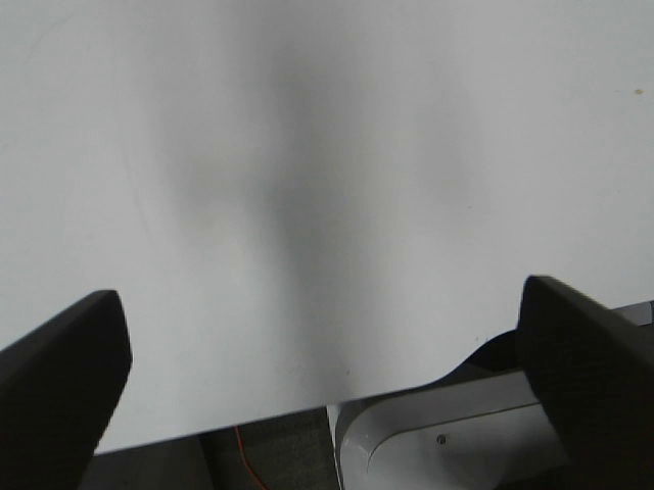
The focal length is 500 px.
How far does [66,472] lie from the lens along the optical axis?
0.312 ft

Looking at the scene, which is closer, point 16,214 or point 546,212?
point 16,214

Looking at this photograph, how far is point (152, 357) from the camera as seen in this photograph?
11.19 inches

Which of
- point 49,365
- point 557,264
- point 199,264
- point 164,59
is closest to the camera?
point 49,365

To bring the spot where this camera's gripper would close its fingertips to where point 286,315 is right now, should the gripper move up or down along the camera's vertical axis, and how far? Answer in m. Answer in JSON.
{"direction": "down", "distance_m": 0.022}

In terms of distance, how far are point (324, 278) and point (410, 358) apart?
7.4 cm

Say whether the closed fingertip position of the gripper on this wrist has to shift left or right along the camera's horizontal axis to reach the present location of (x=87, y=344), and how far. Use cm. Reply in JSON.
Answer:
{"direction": "left", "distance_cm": 4.8}

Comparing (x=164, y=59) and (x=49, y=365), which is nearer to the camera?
(x=49, y=365)

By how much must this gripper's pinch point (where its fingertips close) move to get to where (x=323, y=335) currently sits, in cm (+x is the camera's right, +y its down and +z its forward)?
(-0.1, 3.4, 17.3)

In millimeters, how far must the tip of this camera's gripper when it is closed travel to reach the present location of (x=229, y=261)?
166

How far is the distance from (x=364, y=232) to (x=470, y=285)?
0.072m

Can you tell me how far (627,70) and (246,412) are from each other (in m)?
0.291

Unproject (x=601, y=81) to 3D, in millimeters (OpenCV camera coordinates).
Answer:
(153, -79, 283)

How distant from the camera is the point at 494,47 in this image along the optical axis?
272 millimetres

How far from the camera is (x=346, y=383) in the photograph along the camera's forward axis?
301 millimetres

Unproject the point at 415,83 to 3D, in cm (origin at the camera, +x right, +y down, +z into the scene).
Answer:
(4.8, -7.5, 27.1)

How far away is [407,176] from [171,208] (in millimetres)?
129

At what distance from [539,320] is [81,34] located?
242 mm

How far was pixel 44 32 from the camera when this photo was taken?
24.6 cm

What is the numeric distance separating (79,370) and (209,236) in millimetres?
177

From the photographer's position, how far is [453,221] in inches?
11.37

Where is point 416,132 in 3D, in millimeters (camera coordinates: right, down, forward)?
(50, -49, 276)

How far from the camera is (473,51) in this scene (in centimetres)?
27.1

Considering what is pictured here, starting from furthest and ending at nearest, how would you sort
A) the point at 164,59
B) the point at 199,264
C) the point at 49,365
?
the point at 199,264, the point at 164,59, the point at 49,365

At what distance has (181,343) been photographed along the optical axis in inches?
11.20

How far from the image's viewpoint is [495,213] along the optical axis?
291 millimetres

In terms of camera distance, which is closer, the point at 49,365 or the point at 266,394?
the point at 49,365
